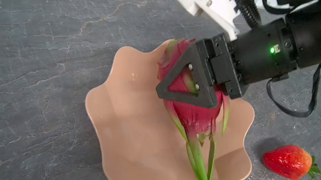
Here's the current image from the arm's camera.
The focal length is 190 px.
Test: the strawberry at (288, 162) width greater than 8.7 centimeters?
no
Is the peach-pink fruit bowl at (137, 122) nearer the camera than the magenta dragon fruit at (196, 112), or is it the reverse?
the magenta dragon fruit
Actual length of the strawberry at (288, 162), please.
8.6 centimeters
